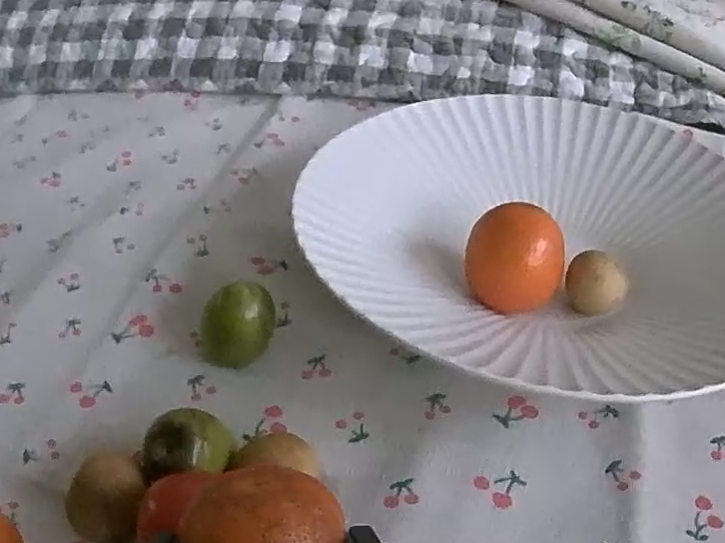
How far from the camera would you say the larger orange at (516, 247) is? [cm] 26.5 cm.
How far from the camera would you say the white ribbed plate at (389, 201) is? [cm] 31.9 cm.
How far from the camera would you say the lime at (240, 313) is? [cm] 27.1 cm.
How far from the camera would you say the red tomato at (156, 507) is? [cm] 20.3 cm.
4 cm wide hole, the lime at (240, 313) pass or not Yep.
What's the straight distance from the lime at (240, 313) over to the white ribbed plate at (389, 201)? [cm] 9.6 cm.
